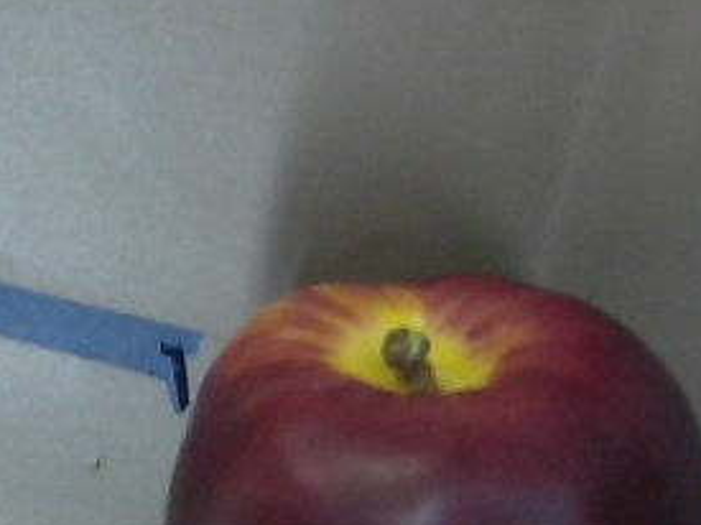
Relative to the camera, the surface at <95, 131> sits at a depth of 7.5 in.
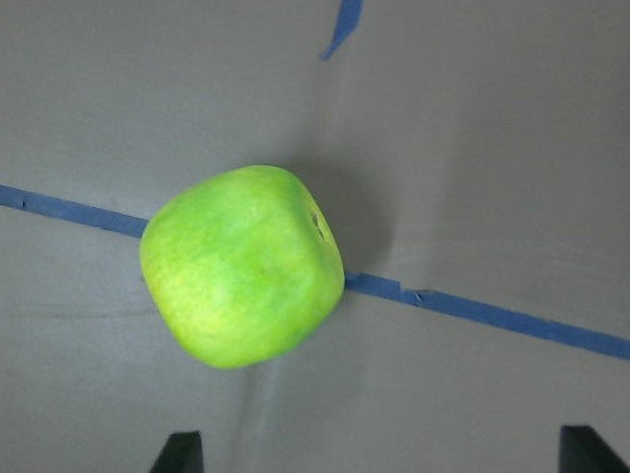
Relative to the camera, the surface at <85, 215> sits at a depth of 11.6 in.
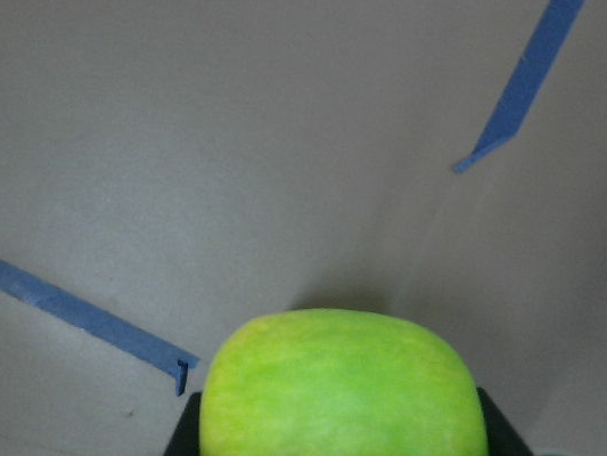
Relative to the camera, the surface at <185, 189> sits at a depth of 7.1 in.
